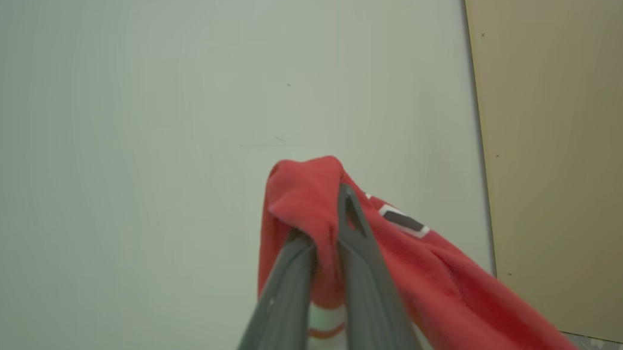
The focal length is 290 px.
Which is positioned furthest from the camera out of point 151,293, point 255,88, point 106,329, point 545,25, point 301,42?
point 545,25

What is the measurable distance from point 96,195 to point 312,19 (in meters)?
0.436

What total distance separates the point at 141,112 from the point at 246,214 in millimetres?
208

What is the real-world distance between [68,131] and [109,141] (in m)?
0.043

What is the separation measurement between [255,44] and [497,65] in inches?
25.13

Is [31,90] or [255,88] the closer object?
[31,90]

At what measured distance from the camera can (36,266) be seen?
309 millimetres

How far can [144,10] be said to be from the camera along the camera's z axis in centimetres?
37.9

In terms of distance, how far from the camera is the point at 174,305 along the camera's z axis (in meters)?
0.392

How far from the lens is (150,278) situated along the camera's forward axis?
380 mm

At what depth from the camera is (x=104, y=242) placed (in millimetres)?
353

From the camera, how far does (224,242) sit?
44.9cm

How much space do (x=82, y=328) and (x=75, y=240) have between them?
103 mm

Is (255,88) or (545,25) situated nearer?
(255,88)

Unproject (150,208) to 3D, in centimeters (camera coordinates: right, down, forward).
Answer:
(-21.7, 4.5, 39.2)

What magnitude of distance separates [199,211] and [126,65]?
0.695ft

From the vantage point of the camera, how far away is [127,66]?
1.194 feet

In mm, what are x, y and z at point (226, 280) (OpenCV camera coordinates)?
(-131, 163, 443)

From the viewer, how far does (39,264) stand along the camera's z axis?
311 millimetres

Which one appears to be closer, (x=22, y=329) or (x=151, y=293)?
(x=22, y=329)

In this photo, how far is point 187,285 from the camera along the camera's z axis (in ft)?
1.335

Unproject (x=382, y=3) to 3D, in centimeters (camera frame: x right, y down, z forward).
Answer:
(15.6, -37.4, 62.4)

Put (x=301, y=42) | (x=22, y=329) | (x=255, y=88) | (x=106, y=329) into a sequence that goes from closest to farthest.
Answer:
(x=22, y=329), (x=106, y=329), (x=255, y=88), (x=301, y=42)
